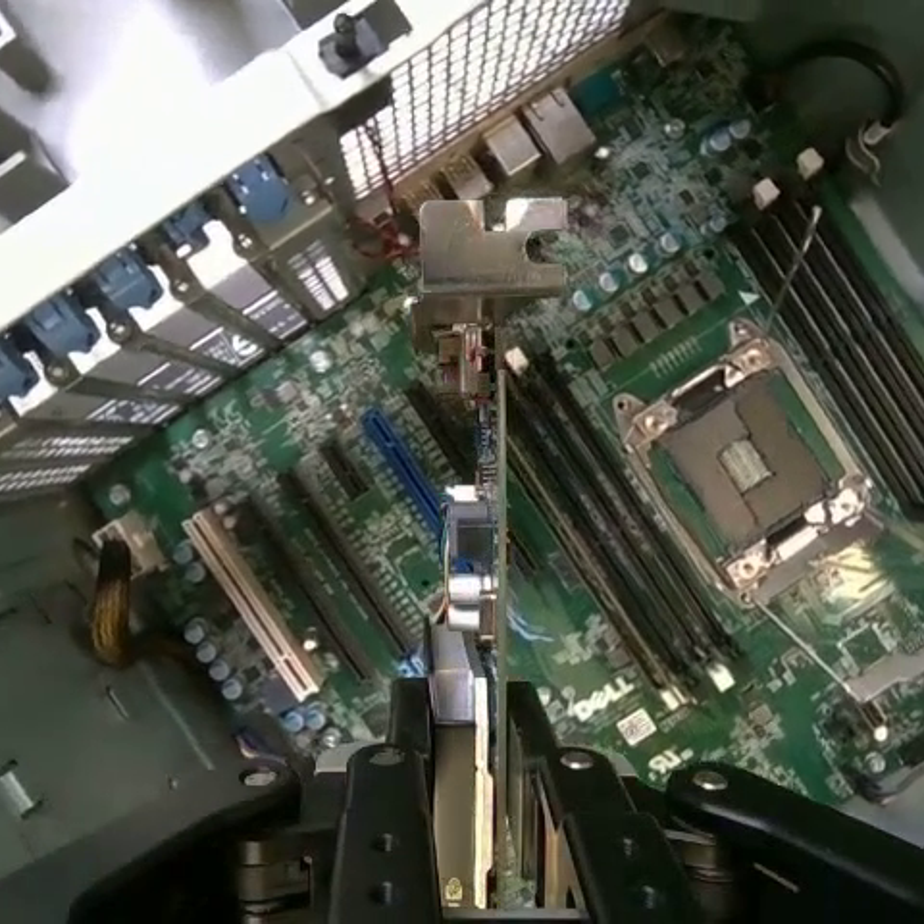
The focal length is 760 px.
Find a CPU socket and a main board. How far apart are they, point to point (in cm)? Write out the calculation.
CPU socket: at (757, 482), depth ≈ 30.3 cm
Main board: at (307, 472), depth ≈ 30.9 cm
Offset in the image plane ≈ 18.1 cm
Depth offset = 30.9 − 30.3 = 0.6 cm
Straight-line distance = √(offset in the image plane² + depth offset²) = √(18.1² + 0.6²) = 18.1 cm
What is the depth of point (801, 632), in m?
0.306
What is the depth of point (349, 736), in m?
0.312
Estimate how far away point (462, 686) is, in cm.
13.4
